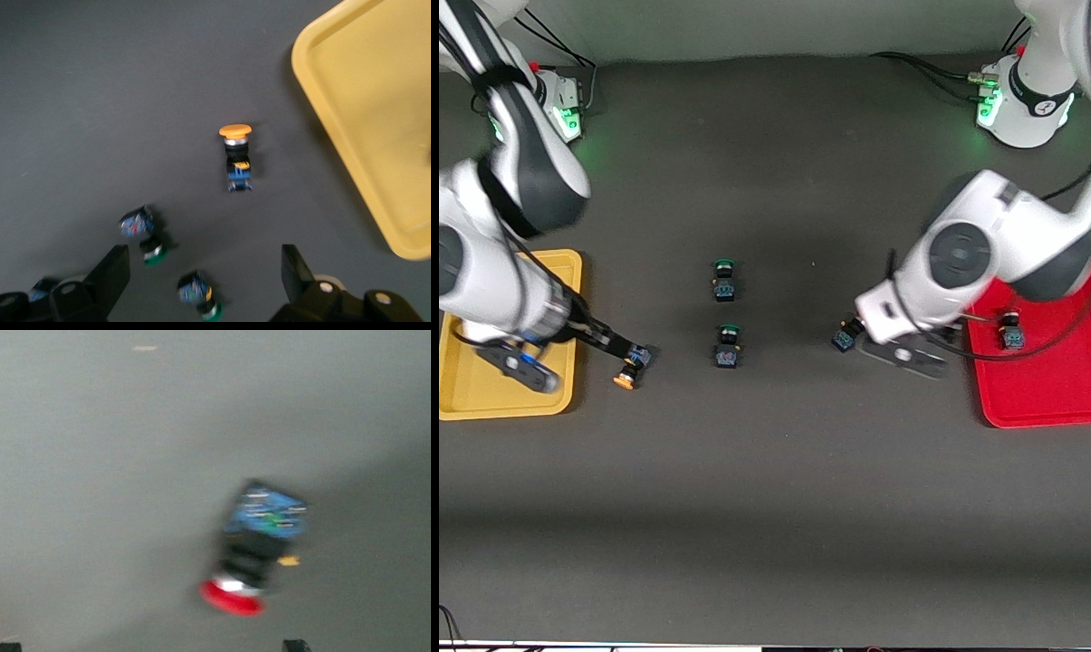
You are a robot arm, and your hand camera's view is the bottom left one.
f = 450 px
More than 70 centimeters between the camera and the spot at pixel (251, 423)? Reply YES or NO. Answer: NO
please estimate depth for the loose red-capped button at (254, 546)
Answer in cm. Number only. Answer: 26.8
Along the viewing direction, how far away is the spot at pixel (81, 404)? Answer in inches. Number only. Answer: 10.4
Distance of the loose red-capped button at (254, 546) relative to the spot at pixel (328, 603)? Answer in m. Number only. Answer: 0.087
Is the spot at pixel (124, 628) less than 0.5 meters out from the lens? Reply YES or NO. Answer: YES
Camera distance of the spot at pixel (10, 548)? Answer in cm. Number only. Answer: 28.1
